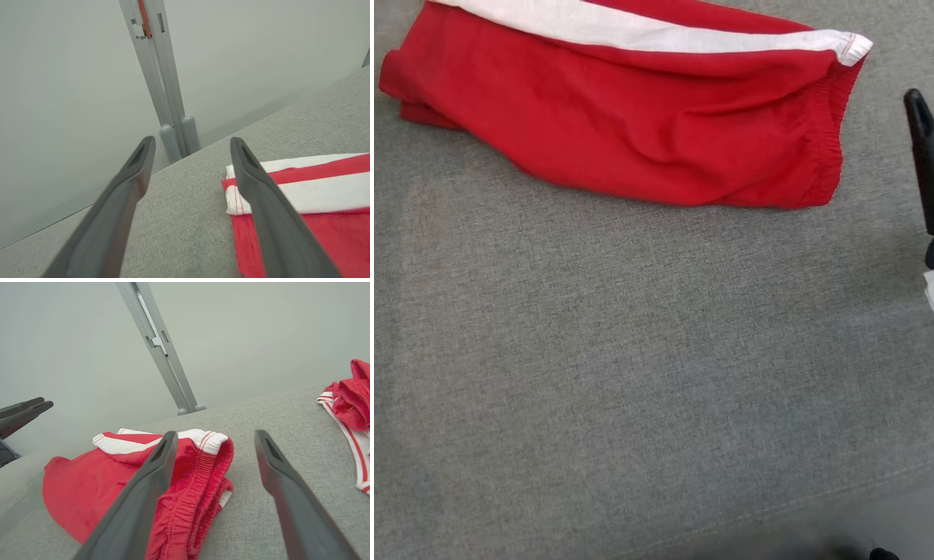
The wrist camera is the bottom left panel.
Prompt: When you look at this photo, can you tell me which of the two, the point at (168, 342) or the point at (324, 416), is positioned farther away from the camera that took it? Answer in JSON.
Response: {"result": "point at (168, 342)"}

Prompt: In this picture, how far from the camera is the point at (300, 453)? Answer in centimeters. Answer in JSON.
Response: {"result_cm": 20.0}

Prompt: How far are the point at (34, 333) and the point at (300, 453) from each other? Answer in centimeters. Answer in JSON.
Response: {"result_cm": 85.3}

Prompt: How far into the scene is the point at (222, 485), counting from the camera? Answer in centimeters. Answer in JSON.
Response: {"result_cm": 18.1}

